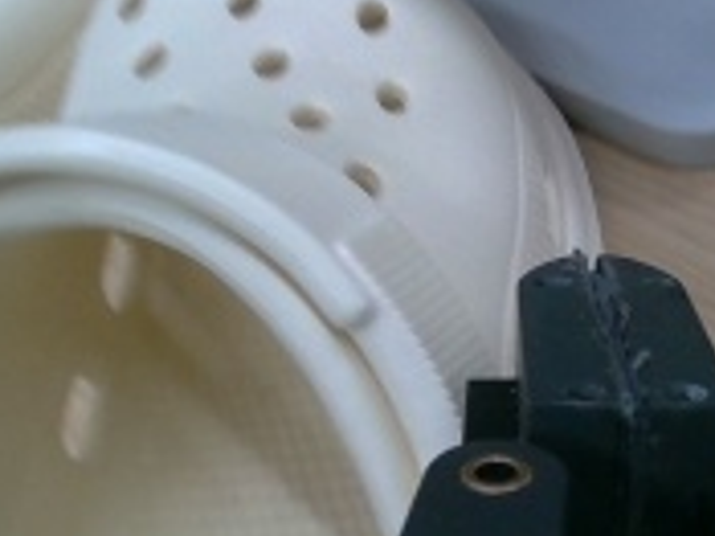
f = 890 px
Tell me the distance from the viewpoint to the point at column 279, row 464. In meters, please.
About 0.189 meters.
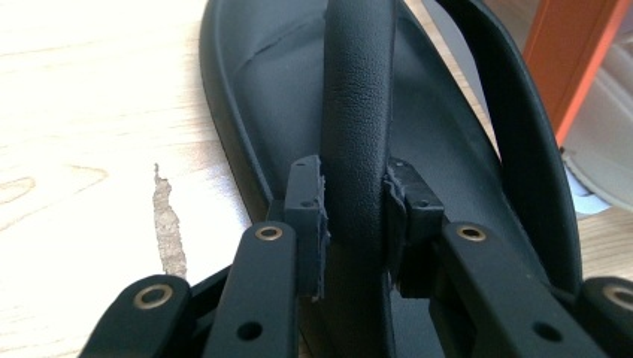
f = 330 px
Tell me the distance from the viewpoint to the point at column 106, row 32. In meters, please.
About 0.153 meters.
